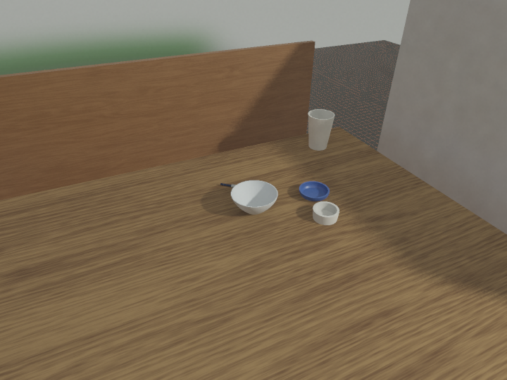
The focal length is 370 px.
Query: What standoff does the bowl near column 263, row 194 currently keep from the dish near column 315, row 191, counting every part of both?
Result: 7 centimetres
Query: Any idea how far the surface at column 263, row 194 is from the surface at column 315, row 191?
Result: 14 centimetres
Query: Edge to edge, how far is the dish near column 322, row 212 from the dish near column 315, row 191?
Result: 2 centimetres
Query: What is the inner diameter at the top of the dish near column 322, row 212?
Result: 5 centimetres
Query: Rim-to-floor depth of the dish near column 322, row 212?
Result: 2 centimetres
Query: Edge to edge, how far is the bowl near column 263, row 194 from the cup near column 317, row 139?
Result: 29 centimetres
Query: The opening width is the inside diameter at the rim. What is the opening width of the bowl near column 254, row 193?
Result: 10 centimetres
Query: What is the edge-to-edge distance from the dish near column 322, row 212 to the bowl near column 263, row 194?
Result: 8 centimetres
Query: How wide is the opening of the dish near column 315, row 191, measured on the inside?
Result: 7 centimetres
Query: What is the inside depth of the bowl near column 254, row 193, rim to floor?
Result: 4 centimetres
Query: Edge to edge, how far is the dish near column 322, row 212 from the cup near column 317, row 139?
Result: 29 centimetres
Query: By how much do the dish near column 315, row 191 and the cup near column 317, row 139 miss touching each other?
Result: 20 centimetres
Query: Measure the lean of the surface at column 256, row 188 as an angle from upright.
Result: 32 degrees
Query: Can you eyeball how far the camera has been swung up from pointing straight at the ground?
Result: 55 degrees
